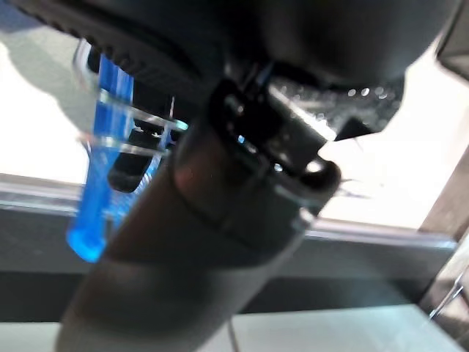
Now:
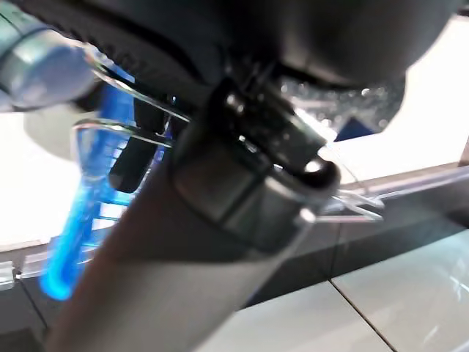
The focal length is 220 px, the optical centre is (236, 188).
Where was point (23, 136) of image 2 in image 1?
out of view
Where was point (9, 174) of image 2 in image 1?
out of view
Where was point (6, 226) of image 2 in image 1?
out of view
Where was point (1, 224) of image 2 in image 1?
out of view
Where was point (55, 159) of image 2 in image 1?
out of view
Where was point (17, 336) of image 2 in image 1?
out of view
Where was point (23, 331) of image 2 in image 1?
out of view
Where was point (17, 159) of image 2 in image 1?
out of view
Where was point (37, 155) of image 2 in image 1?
out of view
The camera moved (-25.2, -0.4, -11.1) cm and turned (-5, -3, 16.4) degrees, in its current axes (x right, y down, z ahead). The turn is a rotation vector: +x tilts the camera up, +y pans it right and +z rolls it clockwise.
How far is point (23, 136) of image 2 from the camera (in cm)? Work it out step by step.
In image 1: out of view, so can't triangulate
Depth by eye ≈ 46.5 cm
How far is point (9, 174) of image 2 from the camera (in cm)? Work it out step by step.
In image 1: out of view, so can't triangulate
Depth by eye ≈ 48.7 cm
